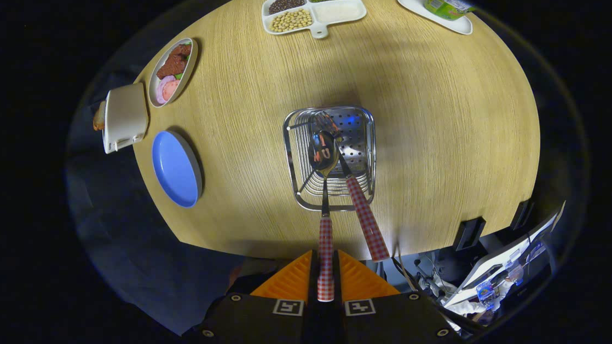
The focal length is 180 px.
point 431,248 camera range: 26cm
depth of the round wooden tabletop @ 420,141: 21cm
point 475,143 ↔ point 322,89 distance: 25cm
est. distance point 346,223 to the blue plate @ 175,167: 42cm
